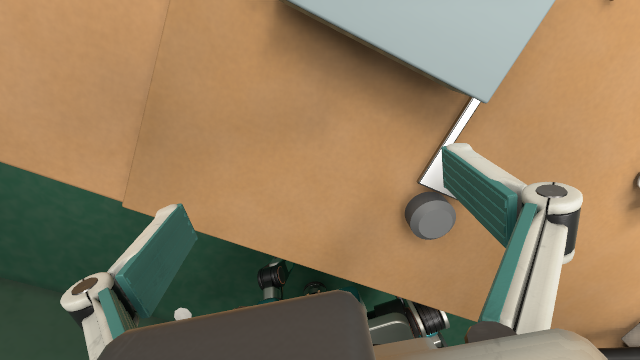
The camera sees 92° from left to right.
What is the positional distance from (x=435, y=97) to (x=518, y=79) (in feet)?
0.231

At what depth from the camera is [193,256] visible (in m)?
1.195

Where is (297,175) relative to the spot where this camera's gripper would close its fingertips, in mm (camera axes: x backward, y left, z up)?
(-113, 17, 12)

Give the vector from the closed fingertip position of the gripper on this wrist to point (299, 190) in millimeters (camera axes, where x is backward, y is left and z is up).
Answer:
(-120, 16, -2)

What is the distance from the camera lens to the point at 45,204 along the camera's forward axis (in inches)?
42.15

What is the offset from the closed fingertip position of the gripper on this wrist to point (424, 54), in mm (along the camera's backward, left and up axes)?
(-26, -71, 89)

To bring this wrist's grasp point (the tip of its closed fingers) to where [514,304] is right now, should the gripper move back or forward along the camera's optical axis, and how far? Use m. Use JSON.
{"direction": "back", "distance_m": 0.101}

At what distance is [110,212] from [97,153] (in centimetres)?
100.1

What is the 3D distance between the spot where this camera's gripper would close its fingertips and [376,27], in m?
0.111

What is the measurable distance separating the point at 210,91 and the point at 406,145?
0.175 meters

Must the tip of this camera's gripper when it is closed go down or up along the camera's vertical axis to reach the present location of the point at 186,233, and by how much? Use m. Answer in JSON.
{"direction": "down", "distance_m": 0.021}

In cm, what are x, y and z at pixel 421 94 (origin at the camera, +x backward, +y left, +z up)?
(-26.1, -8.6, 7.2)

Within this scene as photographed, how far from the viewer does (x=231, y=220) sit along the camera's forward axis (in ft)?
0.990

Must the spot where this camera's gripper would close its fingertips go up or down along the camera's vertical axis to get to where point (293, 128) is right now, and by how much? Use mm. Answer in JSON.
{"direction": "up", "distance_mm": 53}

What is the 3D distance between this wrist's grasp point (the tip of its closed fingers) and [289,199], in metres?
0.126

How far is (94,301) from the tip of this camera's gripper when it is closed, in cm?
10.5

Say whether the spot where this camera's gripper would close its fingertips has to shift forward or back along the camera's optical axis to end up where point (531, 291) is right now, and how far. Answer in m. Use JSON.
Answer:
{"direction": "back", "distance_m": 0.093}

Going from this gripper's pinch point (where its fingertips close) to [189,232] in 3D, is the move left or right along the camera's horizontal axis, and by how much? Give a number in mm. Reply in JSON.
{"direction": "left", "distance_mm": 69}

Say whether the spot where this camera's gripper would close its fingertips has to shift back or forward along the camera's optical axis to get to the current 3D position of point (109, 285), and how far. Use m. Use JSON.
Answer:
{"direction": "back", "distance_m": 0.055}

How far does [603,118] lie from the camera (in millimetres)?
278
